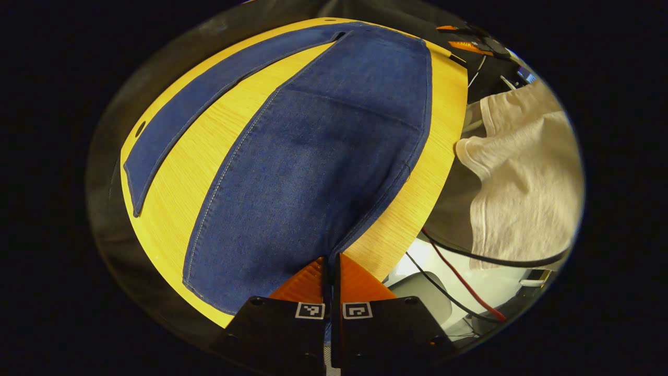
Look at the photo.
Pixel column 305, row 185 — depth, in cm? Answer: 15.3 centimeters
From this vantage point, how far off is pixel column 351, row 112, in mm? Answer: 173 millimeters
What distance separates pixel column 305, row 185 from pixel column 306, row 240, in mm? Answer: 57 millimeters
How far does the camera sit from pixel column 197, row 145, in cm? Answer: 15.6 centimeters
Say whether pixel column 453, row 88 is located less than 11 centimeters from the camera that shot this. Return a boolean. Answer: False
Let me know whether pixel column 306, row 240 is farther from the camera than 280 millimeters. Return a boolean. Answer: False
